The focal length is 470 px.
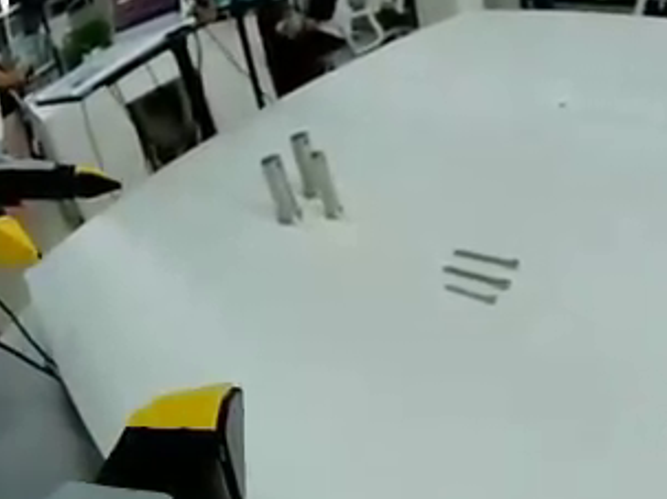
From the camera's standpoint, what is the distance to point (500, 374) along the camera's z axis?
0.253 m

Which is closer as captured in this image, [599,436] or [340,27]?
[599,436]

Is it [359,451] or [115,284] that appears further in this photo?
[115,284]

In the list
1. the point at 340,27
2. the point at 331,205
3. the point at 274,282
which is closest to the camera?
the point at 274,282

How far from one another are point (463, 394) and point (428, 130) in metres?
0.368

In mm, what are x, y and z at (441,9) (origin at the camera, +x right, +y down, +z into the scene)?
(733, -1785, 3104)

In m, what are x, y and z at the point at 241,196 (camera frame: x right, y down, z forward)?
(-0.107, -0.057, 0.527)

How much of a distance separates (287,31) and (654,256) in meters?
2.440

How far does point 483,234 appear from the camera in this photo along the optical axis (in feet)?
1.174

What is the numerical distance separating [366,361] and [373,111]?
0.430 m

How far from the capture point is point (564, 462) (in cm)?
19.6

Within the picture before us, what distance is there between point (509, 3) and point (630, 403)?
156.73 inches

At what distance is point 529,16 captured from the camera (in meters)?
0.936

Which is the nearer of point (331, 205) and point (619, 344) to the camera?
point (619, 344)

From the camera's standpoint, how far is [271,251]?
1.388ft

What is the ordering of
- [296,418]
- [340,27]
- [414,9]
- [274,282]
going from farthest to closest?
1. [414,9]
2. [340,27]
3. [274,282]
4. [296,418]

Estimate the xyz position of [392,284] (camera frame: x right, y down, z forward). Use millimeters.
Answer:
(43, 26, 342)

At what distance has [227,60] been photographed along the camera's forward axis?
2091 mm

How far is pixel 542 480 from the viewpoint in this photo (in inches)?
7.64

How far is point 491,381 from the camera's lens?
25.1 centimetres

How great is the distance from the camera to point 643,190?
0.336m

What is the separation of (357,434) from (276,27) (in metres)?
2.475

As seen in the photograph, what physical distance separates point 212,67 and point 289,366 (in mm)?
2079
